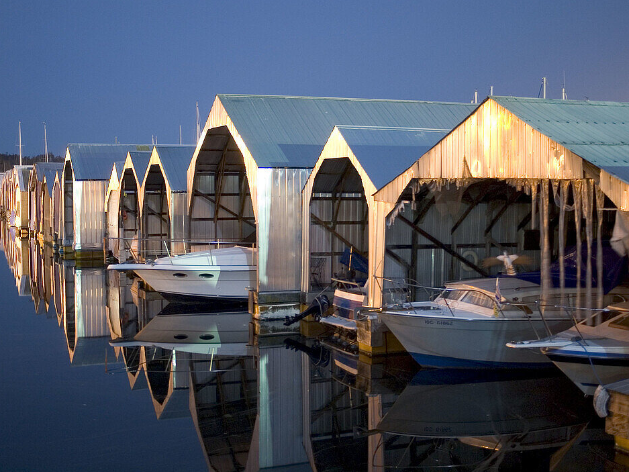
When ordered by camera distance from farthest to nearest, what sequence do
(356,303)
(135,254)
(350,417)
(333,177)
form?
1. (135,254)
2. (333,177)
3. (356,303)
4. (350,417)

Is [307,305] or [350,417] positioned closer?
[350,417]

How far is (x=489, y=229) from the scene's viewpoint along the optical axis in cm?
2033

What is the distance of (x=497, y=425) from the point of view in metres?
11.9

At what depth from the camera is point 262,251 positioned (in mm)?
20346

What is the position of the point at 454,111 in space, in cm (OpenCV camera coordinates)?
(531, -475, 2921)

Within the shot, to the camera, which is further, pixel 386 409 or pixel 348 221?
pixel 348 221

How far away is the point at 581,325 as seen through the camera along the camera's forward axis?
13.8 meters

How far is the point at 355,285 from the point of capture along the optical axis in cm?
1941

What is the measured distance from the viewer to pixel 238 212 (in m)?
29.6

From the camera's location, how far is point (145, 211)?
107 feet

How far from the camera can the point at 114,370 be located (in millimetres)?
15958

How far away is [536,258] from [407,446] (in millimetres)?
10695

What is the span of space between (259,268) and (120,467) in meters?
10.5

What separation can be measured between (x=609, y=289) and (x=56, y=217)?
37.5 m

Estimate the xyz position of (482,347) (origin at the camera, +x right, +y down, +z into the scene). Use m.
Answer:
(3.26, 2.16, 14.88)

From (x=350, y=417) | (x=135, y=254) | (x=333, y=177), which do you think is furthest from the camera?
(x=135, y=254)

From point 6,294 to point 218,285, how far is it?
8.81m

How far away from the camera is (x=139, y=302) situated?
25545 millimetres

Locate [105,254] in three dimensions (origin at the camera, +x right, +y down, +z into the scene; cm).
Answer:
(-969, 87, 3524)

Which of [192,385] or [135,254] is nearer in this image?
[192,385]

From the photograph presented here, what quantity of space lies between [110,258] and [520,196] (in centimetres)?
2301

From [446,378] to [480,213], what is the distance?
660 cm
